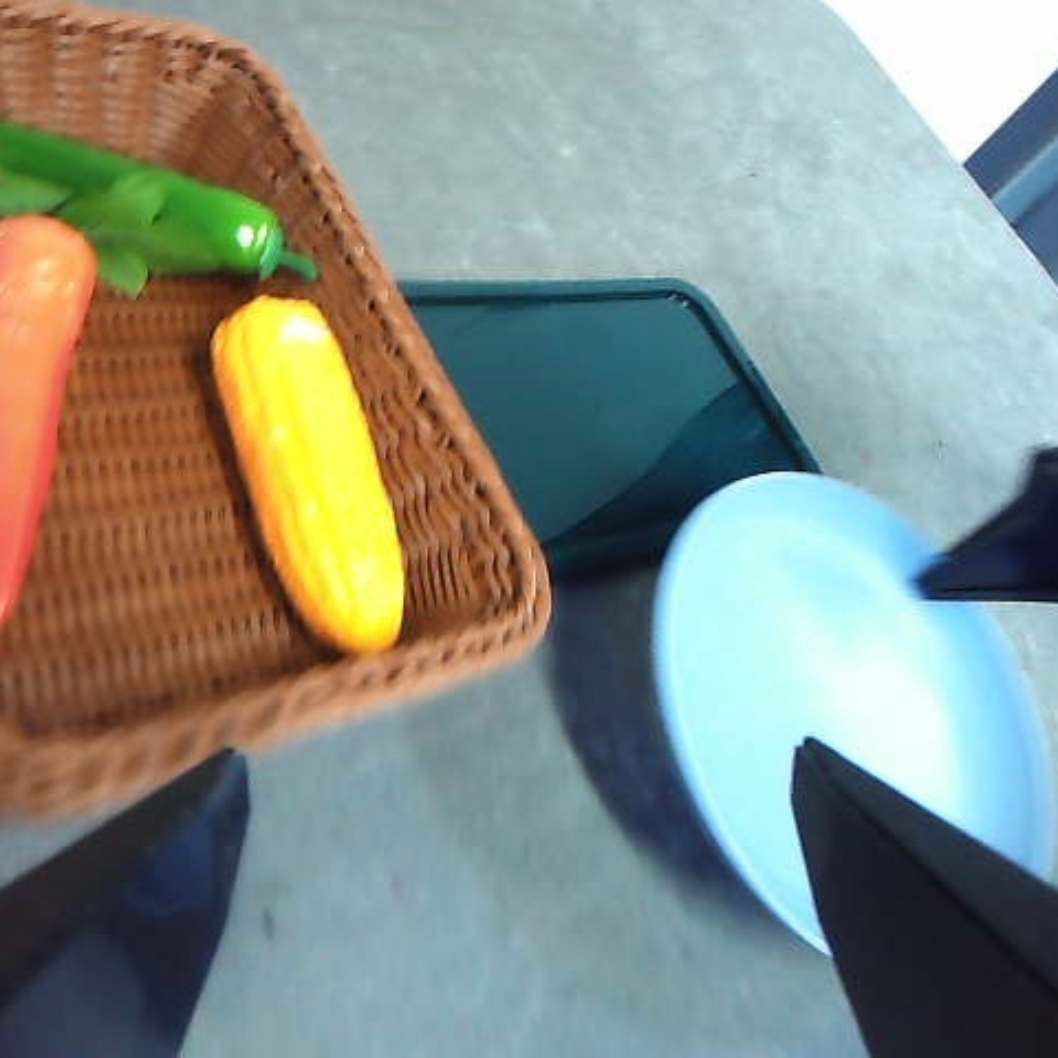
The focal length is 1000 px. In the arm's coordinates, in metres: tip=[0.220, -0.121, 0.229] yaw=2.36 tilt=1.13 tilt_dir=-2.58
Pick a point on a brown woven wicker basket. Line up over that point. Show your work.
Brown woven wicker basket: at (466, 472)
Where the gripper would land: below the image
Gap right in the image ≈ 0.042 m
Gap up in the image ≈ 0.196 m
Image right, in the arm's axes = (cos(yaw), sin(yaw)) = (cos(2.36), sin(2.36)) = (-0.710, 0.704)
Image up, in the arm's axes = (-sin(yaw), cos(yaw)) = (-0.704, -0.710)
Move = gap right · image right + gap up · image up = 0.042 · (-0.710, 0.704) + 0.196 · (-0.704, -0.710) = (-0.168, -0.110) m
Goal = tip + move = (0.220, -0.121) + (-0.168, -0.110) = (0.052, -0.231) m
Distance to move = √((-0.168)² + (-0.110)²) = 0.201 m
Lined up to begin with (within 0.02 m)? 0.201 ≥ 0.02, so no
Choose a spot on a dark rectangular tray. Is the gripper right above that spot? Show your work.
Dark rectangular tray: at (596, 406)
Where the gripper would land: below the image
Gap right in the image ≈ 0.131 m
Gap up in the image ≈ 0.326 m
Image right, in the arm's axes = (cos(yaw), sin(yaw)) = (cos(2.36), sin(2.36)) = (-0.710, 0.704)
Image up, in the arm's axes = (-sin(yaw), cos(yaw)) = (-0.704, -0.710)
Move = gap right · image right + gap up · image up = 0.131 · (-0.710, 0.704) + 0.326 · (-0.704, -0.710) = (-0.323, -0.139) m
Goal = tip + move = (0.220, -0.121) + (-0.323, -0.139) = (-0.103, -0.260) m
Distance to move = √((-0.323)² + (-0.139)²) = 0.352 m
Lined up (within 0.02 m)? 0.352 ≥ 0.02, so no
